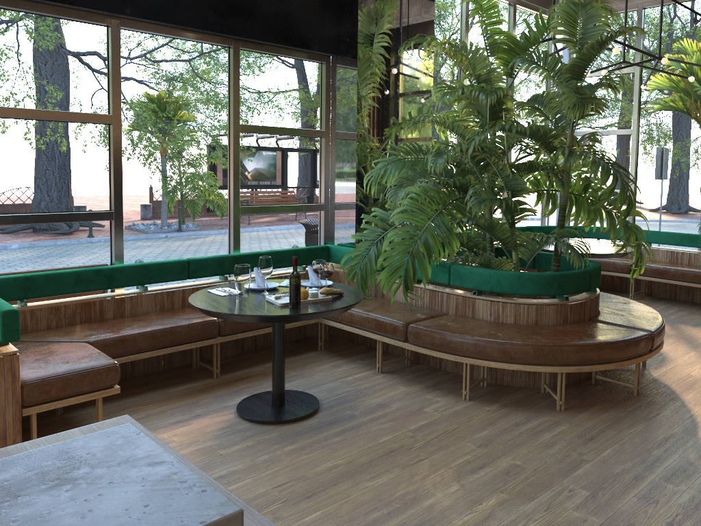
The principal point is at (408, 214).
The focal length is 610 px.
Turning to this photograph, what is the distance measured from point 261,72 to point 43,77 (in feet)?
5.63

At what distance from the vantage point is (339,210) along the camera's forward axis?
578 cm

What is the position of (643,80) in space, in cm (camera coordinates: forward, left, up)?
(798, -309, 176)

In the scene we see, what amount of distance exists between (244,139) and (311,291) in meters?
2.02

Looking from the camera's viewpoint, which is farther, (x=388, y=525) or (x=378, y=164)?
(x=378, y=164)

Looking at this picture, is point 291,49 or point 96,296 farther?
point 291,49

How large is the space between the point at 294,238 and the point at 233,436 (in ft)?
7.84

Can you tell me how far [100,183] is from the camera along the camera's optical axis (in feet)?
14.5

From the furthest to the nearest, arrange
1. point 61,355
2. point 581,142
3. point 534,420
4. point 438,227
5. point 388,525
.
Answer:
point 581,142 → point 438,227 → point 534,420 → point 61,355 → point 388,525

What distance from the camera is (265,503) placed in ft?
9.34

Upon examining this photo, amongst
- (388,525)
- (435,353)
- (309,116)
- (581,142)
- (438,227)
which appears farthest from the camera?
(309,116)

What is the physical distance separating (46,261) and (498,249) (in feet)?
12.3

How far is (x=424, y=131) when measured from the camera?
20.4 feet

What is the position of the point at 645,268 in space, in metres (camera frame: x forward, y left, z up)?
(7.37, -2.88, -0.66)

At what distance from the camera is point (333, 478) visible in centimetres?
309

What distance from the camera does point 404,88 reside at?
235 inches

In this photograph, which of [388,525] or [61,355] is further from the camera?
[61,355]

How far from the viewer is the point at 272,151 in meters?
5.45

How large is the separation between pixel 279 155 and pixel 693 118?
17.0 ft

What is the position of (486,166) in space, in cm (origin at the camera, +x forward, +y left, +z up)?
(517, -66, 40)

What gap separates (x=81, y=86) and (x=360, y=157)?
2.32 m

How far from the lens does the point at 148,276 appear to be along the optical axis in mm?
4512

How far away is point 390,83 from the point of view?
19.1ft
